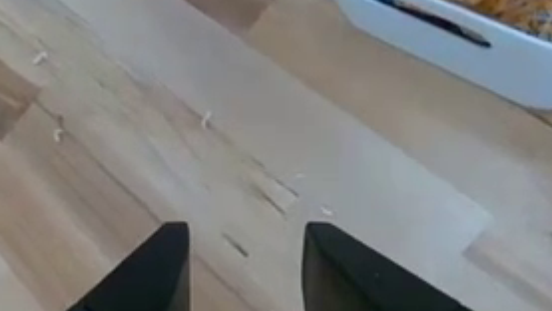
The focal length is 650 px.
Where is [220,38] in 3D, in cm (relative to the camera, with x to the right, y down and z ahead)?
(-3.1, -6.3, 34.5)

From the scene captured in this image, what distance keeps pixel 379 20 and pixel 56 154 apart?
18.9 centimetres

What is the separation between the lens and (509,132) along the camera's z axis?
0.291 m

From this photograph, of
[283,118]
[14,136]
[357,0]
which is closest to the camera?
[357,0]

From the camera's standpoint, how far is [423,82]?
308mm

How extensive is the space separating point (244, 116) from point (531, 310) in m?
0.153

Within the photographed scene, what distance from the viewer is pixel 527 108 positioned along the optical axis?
292 mm

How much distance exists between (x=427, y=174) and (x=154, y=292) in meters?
0.232

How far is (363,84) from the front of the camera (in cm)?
31.5

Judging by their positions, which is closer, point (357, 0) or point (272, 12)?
point (357, 0)

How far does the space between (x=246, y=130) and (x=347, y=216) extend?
0.067m

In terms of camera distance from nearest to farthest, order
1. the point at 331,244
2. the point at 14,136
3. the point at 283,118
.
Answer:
1. the point at 331,244
2. the point at 283,118
3. the point at 14,136

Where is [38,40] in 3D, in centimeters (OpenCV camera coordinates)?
(-14.6, -7.1, 38.2)

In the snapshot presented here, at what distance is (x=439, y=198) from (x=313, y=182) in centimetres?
5.6

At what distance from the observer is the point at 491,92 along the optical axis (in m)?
0.298

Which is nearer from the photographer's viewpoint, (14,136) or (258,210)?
(258,210)

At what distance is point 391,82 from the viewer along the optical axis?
0.312 metres

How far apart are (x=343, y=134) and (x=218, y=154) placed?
63 millimetres

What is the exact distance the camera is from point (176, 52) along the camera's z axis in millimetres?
351

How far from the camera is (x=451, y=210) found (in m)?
0.289

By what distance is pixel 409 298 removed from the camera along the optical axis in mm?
80

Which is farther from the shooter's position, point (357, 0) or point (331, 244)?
point (357, 0)

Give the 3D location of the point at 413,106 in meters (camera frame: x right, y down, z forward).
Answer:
(0.061, -0.022, 0.306)
